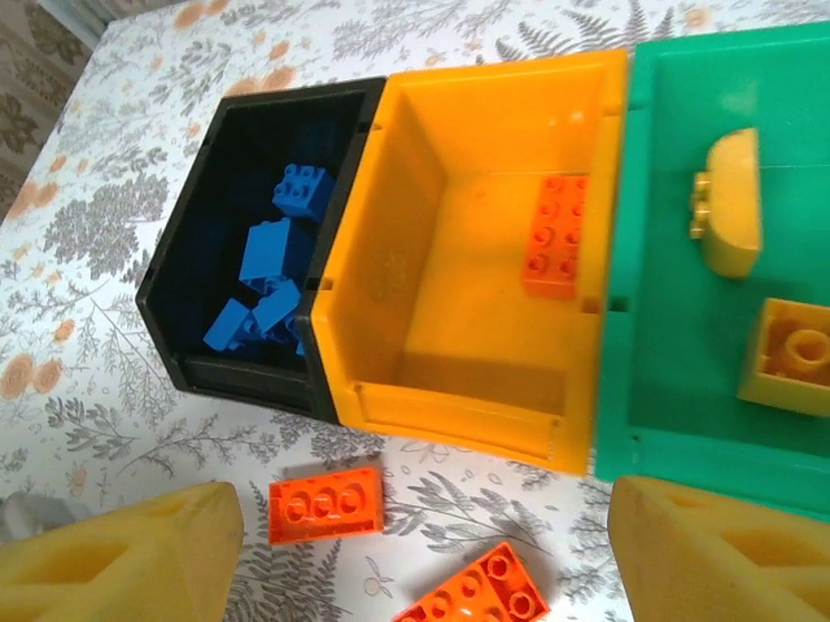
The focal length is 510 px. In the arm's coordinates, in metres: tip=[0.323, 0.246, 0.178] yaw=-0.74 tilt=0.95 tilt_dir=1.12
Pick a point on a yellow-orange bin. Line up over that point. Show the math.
Yellow-orange bin: pixel (461, 408)
Spot straight below the gripper: (559, 533)
Error right in the image ≈ -0.029 m
Error up in the image ≈ 0.049 m
Image right, in the arm's axes = (cos(yaw), sin(yaw)) = (cos(-0.74), sin(-0.74)) = (0.738, -0.674)
Image up, in the arm's axes = (-sin(yaw), cos(yaw)) = (0.674, 0.738)
Move = error right * image right + error up * image up = -0.029 * (0.738, -0.674) + 0.049 * (0.674, 0.738) = (0.012, 0.056) m
New position = tip + move = (0.323, 0.246) + (0.012, 0.056) = (0.335, 0.302) m
Distance to move = sqrt(0.012^2 + 0.056^2) = 0.057 m
Lined up to begin with (within 0.02 m)? 0.057 >= 0.02, so no
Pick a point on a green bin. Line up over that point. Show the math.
Green bin: pixel (675, 454)
Spot straight below the gripper: (559, 533)
Error right in the image ≈ 0.051 m
Error up in the image ≈ 0.022 m
Image right, in the arm's axes = (cos(yaw), sin(yaw)) = (cos(-0.74), sin(-0.74)) = (0.738, -0.674)
Image up, in the arm's axes = (-sin(yaw), cos(yaw)) = (0.674, 0.738)
Move = error right * image right + error up * image up = 0.051 * (0.738, -0.674) + 0.022 * (0.674, 0.738) = (0.052, -0.018) m
New position = tip + move = (0.323, 0.246) + (0.052, -0.018) = (0.375, 0.228) m
Distance to move = sqrt(0.052^2 + (-0.018)^2) = 0.055 m
Lined up to begin with (within 0.02 m)? 0.055 >= 0.02, so no
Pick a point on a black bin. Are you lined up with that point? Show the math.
Black bin: pixel (175, 306)
Spot straight below the gripper: (559, 533)
Error right in the image ≈ -0.190 m
Error up in the image ≈ 0.124 m
Image right, in the arm's axes = (cos(yaw), sin(yaw)) = (cos(-0.74), sin(-0.74)) = (0.738, -0.674)
Image up, in the arm's axes = (-sin(yaw), cos(yaw)) = (0.674, 0.738)
Move = error right * image right + error up * image up = -0.190 * (0.738, -0.674) + 0.124 * (0.674, 0.738) = (-0.057, 0.220) m
New position = tip + move = (0.323, 0.246) + (-0.057, 0.220) = (0.266, 0.466) m
Distance to move = sqrt((-0.057)^2 + 0.220^2) = 0.227 m
Lined up (within 0.02 m)? 0.227 >= 0.02, so no
